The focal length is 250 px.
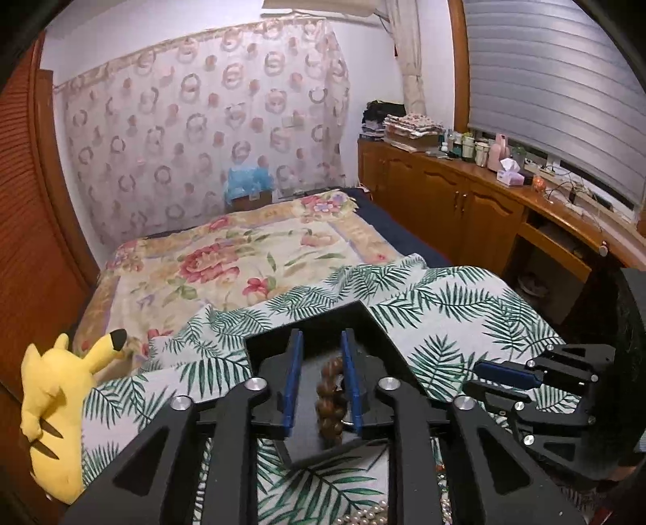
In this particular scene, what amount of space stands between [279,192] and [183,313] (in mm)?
1464

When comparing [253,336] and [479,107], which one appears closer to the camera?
[253,336]

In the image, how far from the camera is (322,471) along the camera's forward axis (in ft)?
0.57

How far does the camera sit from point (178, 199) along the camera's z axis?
163.0cm

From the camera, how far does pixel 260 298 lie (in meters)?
0.77

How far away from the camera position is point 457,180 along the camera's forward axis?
118.3 centimetres

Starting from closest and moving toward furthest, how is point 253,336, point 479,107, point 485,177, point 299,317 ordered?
point 253,336, point 299,317, point 485,177, point 479,107

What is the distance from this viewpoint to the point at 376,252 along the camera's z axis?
94.1 cm

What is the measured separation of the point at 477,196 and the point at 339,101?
1.33m

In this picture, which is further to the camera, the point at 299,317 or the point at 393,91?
the point at 393,91

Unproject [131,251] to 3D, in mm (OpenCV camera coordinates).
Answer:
(-973, -120, 986)

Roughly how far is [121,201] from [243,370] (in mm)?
1988

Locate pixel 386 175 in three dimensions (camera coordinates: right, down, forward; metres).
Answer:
(0.497, -0.767, 1.772)

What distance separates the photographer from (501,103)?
1.01 metres

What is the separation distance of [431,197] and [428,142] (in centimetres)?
40.5

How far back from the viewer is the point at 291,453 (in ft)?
0.60

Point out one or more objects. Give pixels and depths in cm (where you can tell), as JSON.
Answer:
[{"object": "yellow plush", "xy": [52, 415]}, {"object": "black box", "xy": [381, 337], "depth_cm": 23.1}, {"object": "brown wooden bead bracelet", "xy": [331, 400]}]

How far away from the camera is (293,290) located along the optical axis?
769 millimetres
